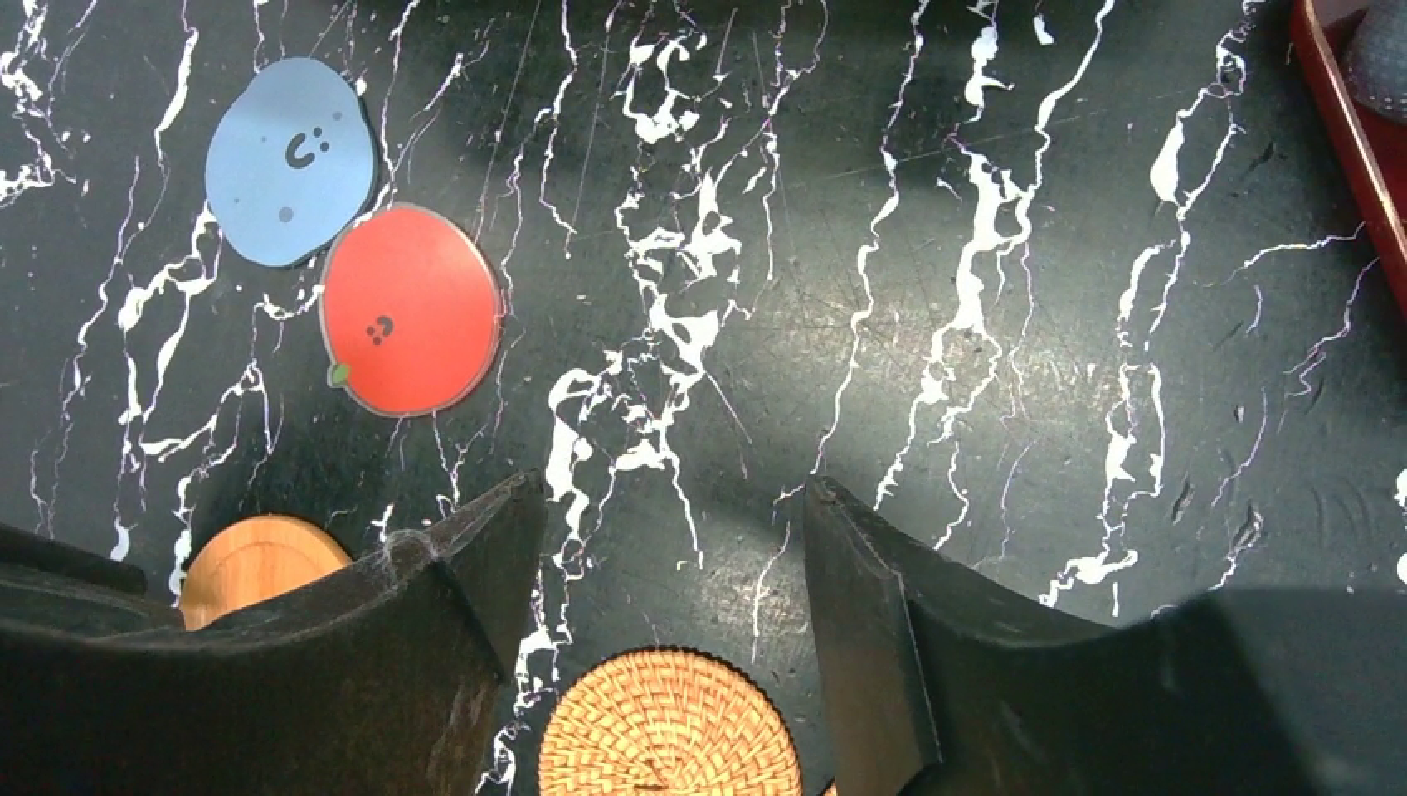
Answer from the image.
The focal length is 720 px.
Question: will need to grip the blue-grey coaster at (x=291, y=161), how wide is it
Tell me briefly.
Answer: About 3.3 inches, judging by the image.

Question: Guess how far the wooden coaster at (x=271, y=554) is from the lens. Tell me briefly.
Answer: Approximately 11.8 inches.

